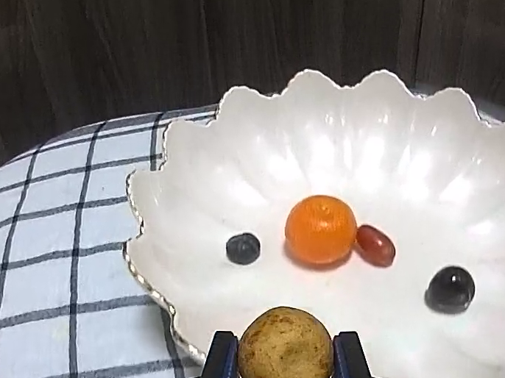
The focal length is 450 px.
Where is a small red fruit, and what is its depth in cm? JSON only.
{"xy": [375, 245], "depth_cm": 28.4}
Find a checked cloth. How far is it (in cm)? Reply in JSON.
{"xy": [11, 289], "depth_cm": 28.0}
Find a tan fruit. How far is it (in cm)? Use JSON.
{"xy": [285, 359], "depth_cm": 10.6}
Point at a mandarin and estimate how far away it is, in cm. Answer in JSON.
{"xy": [322, 230], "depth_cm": 27.3}
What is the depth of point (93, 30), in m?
0.557
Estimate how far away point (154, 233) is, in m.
0.253
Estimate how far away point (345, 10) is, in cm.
60.1
